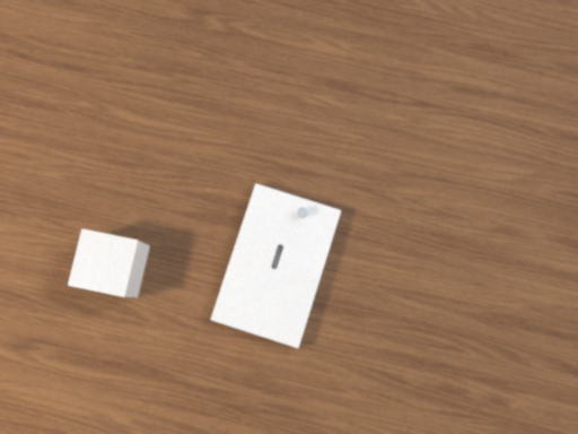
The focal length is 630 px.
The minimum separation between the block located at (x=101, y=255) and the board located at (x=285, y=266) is 2.6 inches.
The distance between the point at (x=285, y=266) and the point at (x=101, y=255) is 5.8 inches.
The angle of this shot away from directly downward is 8°.
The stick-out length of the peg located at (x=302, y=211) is 0.4 inches.
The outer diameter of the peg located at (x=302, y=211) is 0.3 inches.
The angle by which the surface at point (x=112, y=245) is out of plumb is 90°.
